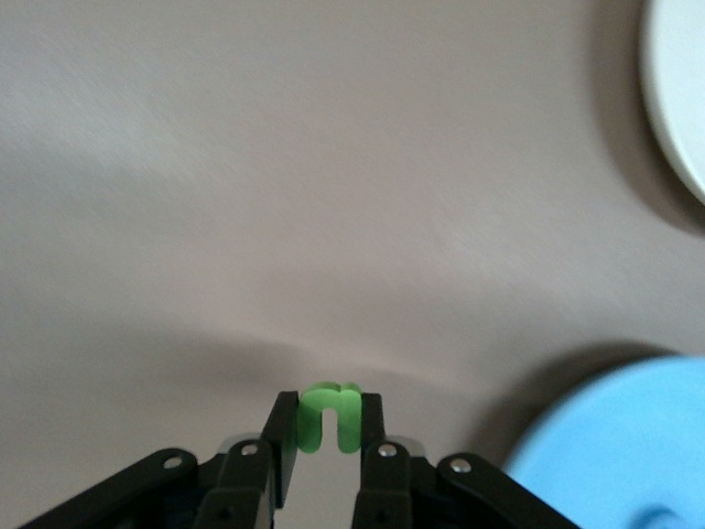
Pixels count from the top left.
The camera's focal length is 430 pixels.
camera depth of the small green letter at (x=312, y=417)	14.7 cm
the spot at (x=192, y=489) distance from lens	10.9 cm
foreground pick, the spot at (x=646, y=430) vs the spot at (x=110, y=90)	the spot at (x=110, y=90)
